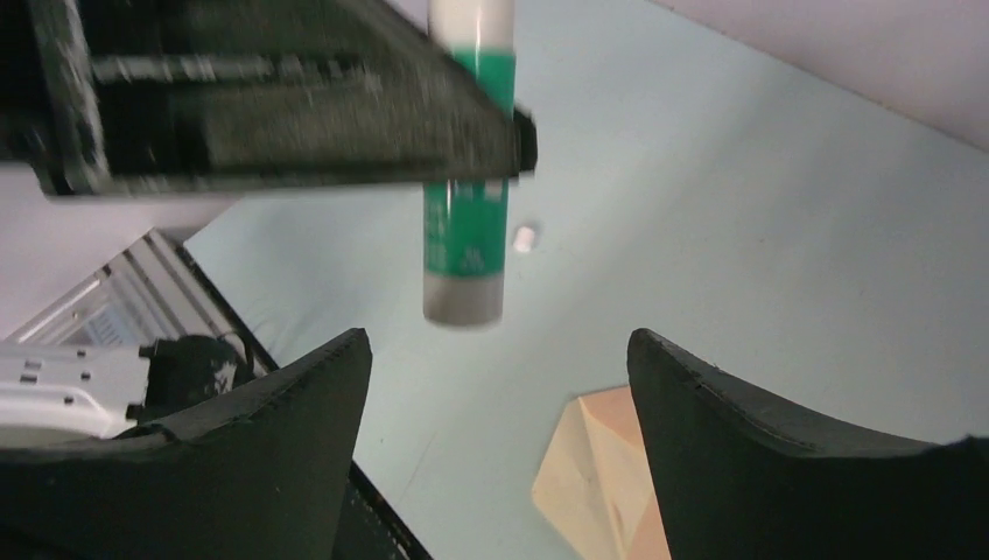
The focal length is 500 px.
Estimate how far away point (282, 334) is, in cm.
55.4
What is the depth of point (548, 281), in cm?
54.2
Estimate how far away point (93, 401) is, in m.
0.351
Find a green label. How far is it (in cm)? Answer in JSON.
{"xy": [464, 209], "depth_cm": 10.8}
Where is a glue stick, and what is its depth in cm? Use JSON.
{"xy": [471, 23], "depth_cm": 9.8}
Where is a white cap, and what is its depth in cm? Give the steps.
Position in the image: (462, 300)
Endpoints: (423, 298), (501, 301)
Apparent span = sqrt((501 - 423)**2 + (301 - 298)**2) = 78 px
Real span ~ 1.8 cm
Distance = focal length * real span / apparent span = 500 * 1.8 / 78 = 11.5 cm
